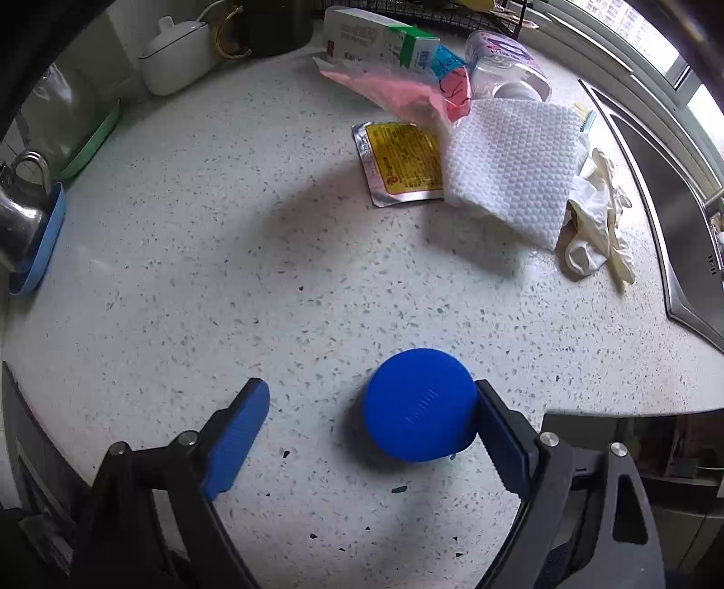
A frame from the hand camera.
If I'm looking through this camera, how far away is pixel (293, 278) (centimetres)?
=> 12.2 cm
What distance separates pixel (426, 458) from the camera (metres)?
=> 0.087 m
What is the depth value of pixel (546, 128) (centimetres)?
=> 10.8 cm
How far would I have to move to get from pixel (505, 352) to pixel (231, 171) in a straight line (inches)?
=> 7.1 in
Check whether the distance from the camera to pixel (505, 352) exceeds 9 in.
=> no
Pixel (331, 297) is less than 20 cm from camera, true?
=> yes
